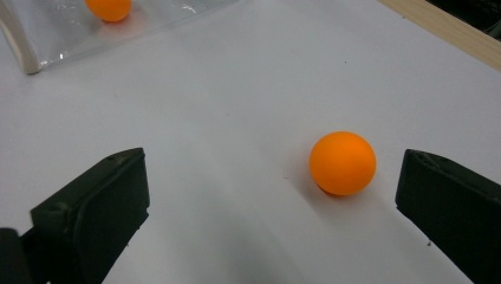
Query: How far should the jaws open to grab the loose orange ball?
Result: 1.5 inches
